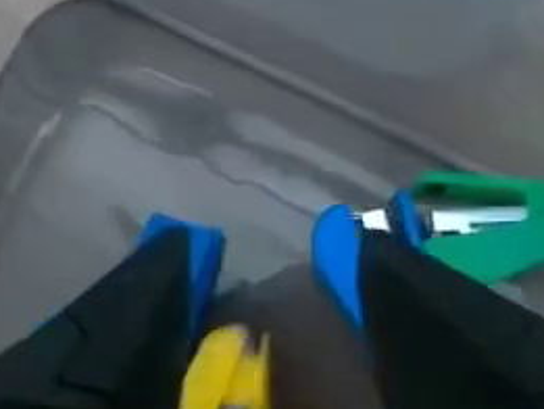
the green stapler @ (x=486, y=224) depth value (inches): 6
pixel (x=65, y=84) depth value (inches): 7
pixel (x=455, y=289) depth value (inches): 3
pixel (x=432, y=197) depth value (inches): 7
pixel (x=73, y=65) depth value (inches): 7
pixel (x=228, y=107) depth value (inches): 7
